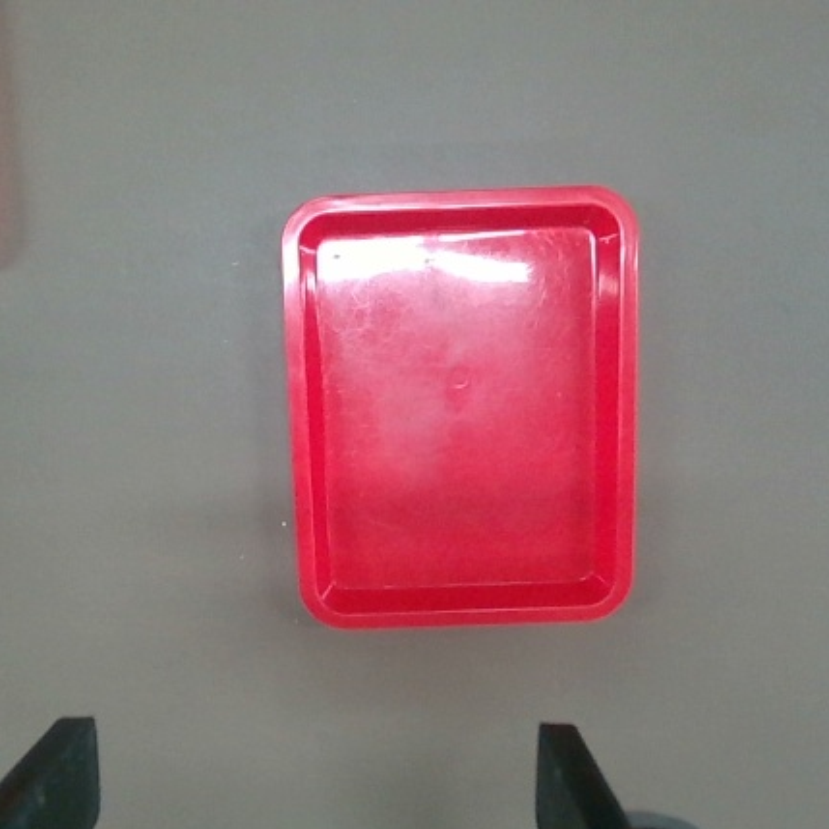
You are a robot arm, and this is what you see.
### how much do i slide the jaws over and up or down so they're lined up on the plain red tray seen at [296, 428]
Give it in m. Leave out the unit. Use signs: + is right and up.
[-0.044, 0.041]

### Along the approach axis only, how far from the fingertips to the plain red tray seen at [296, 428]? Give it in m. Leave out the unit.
0.418

